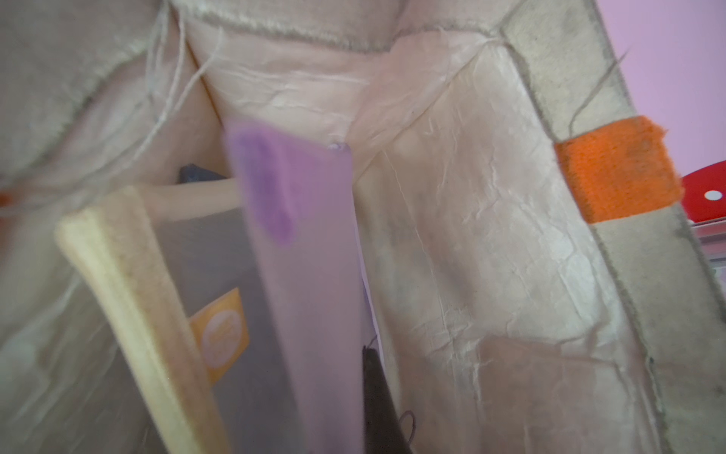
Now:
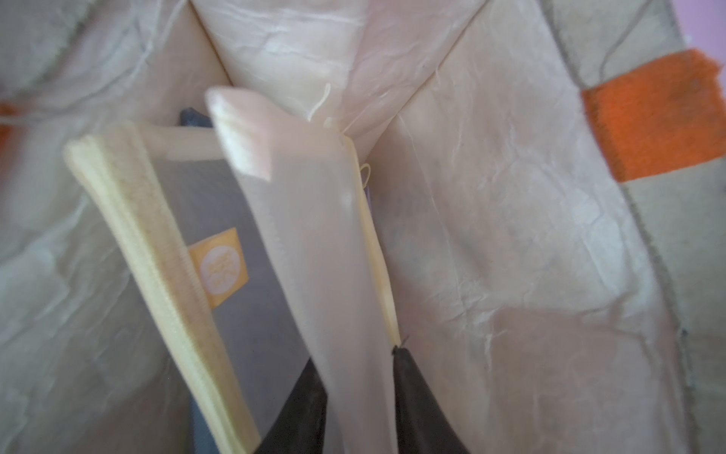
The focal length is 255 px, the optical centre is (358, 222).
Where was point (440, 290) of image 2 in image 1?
[427, 319]
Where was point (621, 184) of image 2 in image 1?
[590, 225]
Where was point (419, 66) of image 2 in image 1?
[408, 112]
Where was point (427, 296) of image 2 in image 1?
[414, 324]
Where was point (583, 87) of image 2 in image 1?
[556, 141]
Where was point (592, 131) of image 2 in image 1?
[565, 179]
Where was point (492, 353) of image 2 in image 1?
[481, 381]
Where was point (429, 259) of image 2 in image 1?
[415, 288]
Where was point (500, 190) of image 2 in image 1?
[484, 226]
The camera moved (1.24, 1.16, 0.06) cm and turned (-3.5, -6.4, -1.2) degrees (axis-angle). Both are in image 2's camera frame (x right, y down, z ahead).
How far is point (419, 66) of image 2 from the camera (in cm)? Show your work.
Same point in image 1: (408, 112)
Lens distortion: small, but non-square pixels can throw off triangulation
Estimated depth ≈ 13.4 cm
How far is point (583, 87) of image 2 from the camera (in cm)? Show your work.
Same point in image 1: (556, 141)
Lens distortion: small, but non-square pixels can throw off triangulation
Estimated depth ≈ 10.1 cm
